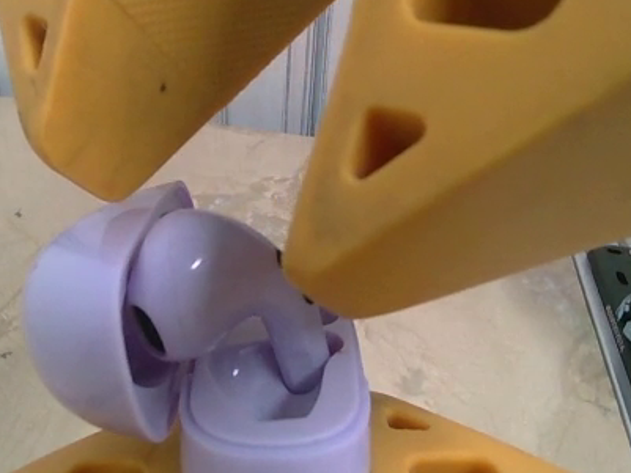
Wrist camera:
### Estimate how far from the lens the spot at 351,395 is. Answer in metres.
Roughly 0.064 m

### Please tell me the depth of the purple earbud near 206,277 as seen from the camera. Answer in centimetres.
Roughly 6.0 cm

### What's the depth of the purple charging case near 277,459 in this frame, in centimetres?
Roughly 5.6 cm

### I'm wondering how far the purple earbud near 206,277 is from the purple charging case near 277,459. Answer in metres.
Roughly 0.018 m

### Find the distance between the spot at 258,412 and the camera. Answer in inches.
Roughly 2.5 in

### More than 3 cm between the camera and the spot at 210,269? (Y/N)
Y

